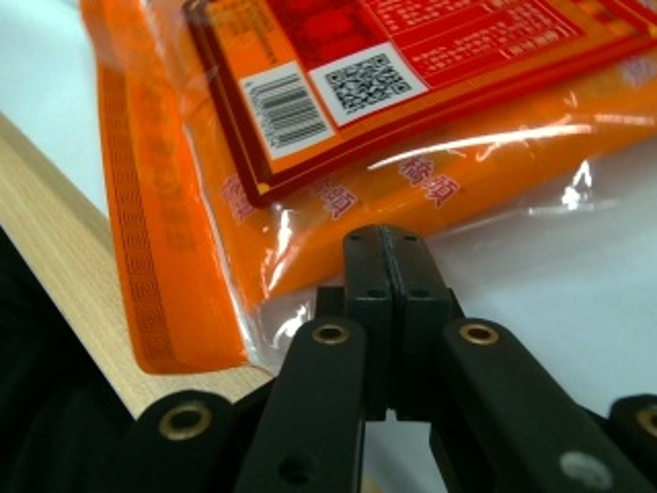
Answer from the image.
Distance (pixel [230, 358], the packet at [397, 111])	9.0 centimetres
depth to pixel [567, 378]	14.1 centimetres
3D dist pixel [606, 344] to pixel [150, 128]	17.8 centimetres
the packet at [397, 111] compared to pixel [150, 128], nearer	the packet at [397, 111]
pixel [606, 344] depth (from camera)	14.4 centimetres
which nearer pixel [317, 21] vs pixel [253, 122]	pixel [253, 122]
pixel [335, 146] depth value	12.9 centimetres
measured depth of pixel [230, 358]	12.9 centimetres
